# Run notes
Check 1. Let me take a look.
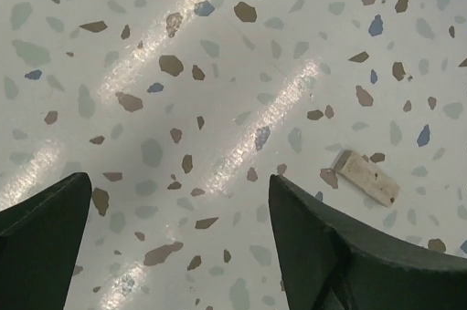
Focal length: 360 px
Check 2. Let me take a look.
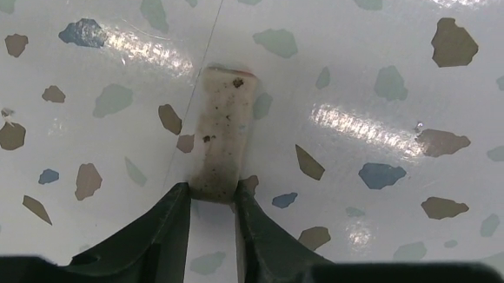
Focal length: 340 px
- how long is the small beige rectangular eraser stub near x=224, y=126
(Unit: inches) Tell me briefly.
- close to 2.2 inches
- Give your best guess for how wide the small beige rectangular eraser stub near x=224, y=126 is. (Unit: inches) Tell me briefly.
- Best guess: 0.8 inches.
